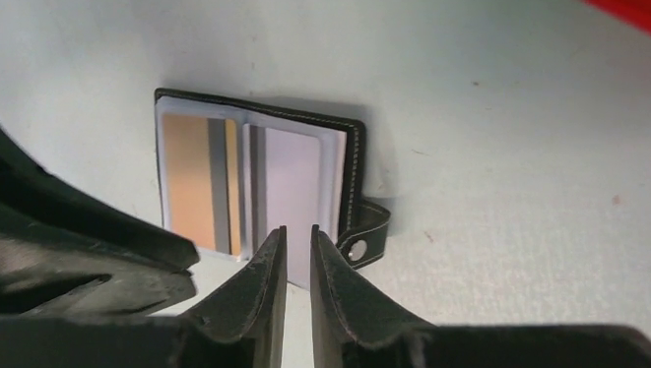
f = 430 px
Question: Depth to the point at x=491, y=298, please. No need to be exact.
Answer: Approx. 20 centimeters

Question: Find the real distance, not the image one, between the point at x=111, y=289 and the point at x=491, y=298. No need to be exact.
Answer: Approx. 17 centimeters

Question: Who's farther from the camera here, the point at x=96, y=69 or the point at x=171, y=237?
Answer: The point at x=96, y=69

Question: the point at x=100, y=54 further from lens than the point at x=469, y=85
Answer: Yes

Question: Please report the distance between the lens and the point at x=354, y=13. No need to be exact.
Answer: Approx. 20 centimeters

Question: What's the range from the camera to the point at x=111, y=289? No need to be exact.
Answer: Approx. 17 centimeters

